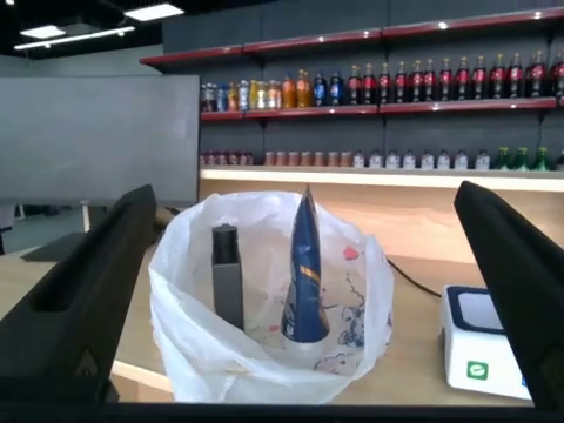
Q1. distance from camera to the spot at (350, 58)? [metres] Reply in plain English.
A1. The depth is 2.17 metres.

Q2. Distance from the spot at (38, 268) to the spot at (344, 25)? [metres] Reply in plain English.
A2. Estimated: 2.05 metres.

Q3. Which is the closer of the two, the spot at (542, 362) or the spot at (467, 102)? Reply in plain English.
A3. Pretty sure it's the spot at (542, 362).

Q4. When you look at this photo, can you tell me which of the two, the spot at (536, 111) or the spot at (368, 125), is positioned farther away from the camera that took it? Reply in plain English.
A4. The spot at (368, 125), by depth.

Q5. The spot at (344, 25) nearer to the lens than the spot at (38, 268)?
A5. no

